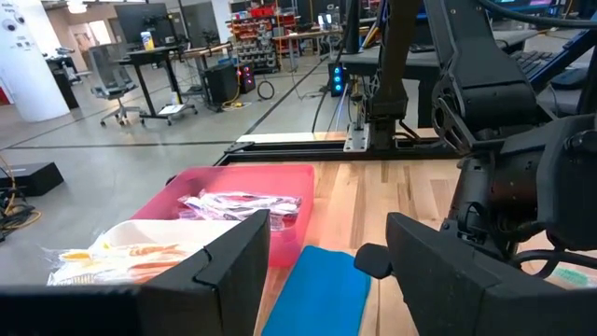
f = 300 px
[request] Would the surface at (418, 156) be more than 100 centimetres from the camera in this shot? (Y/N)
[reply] N
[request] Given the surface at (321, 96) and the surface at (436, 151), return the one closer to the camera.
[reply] surface at (436, 151)
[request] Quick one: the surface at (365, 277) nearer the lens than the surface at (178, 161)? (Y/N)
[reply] Y
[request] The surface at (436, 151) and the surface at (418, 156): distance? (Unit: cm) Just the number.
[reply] 4
